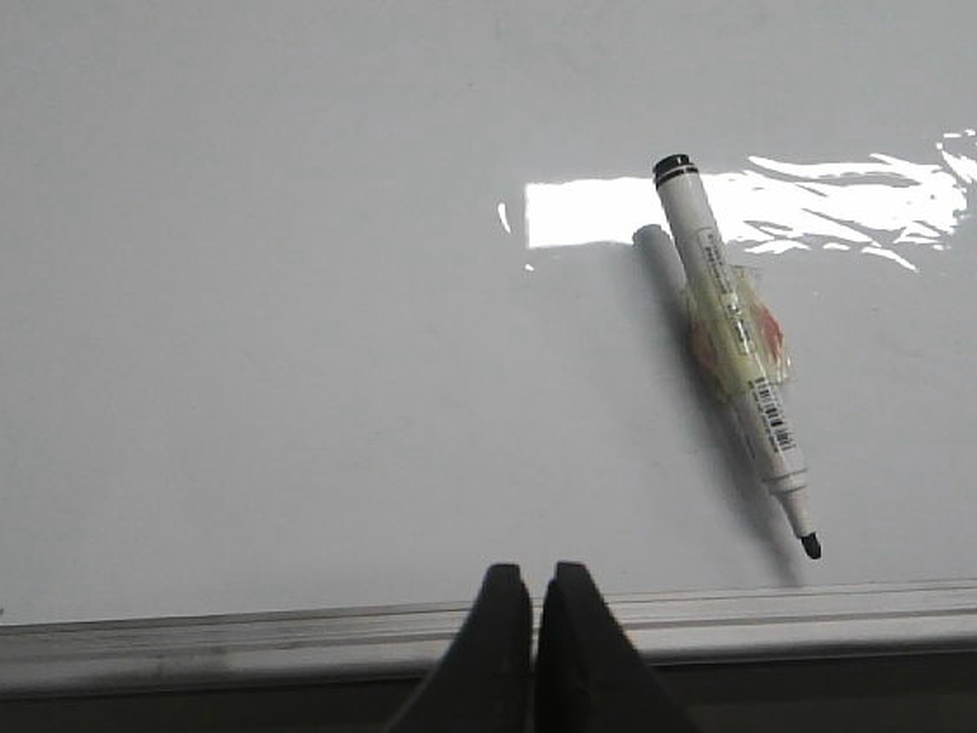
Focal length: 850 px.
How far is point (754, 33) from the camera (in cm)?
34.4
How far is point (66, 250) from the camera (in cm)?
30.0
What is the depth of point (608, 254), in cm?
31.1
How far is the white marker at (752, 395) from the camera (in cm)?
27.7
